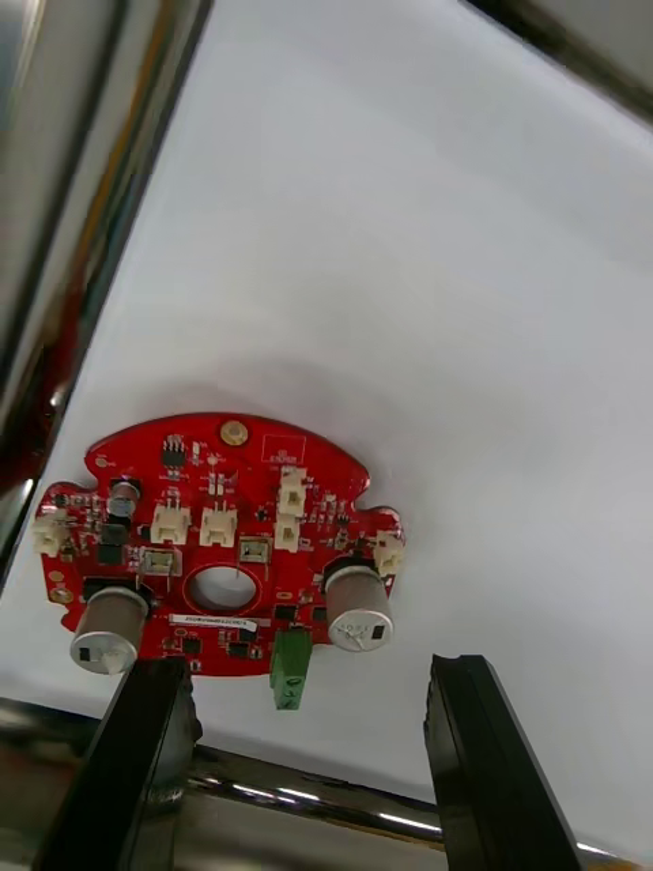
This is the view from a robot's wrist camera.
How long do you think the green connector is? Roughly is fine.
0.02 metres
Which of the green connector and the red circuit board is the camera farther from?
the green connector
